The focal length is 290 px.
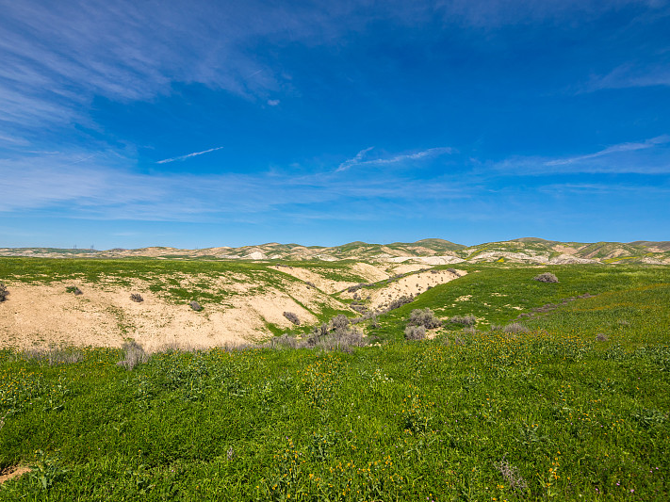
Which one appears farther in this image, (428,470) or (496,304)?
(496,304)

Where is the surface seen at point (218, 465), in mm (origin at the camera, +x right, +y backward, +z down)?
(-2761, -6664, 5104)

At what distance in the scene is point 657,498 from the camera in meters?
5.30

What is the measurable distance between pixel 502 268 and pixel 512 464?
235ft

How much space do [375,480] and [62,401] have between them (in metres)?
9.54

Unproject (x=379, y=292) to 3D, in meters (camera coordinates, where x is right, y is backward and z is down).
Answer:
(8.41, -54.44, 8.16)

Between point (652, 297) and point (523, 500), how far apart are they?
32186mm

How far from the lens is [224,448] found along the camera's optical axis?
23.4 feet

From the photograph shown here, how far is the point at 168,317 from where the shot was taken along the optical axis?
28.8 meters

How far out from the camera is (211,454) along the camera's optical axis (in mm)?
7131

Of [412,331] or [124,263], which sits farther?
[124,263]

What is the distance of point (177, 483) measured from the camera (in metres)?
6.07

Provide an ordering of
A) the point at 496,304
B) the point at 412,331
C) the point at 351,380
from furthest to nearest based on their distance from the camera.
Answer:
the point at 496,304 > the point at 412,331 > the point at 351,380

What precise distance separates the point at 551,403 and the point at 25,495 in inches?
494

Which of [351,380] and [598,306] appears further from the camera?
[598,306]

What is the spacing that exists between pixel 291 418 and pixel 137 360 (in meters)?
8.54

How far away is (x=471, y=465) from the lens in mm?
6423

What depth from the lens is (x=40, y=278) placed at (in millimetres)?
31126

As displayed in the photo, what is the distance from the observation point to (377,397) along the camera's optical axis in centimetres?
940

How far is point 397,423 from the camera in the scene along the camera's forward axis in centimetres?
807

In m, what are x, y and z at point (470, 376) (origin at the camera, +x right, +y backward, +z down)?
(4.82, -10.20, 4.51)

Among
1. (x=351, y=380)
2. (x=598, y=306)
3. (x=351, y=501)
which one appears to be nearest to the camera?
(x=351, y=501)

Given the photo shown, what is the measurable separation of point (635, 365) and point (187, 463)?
14877 mm
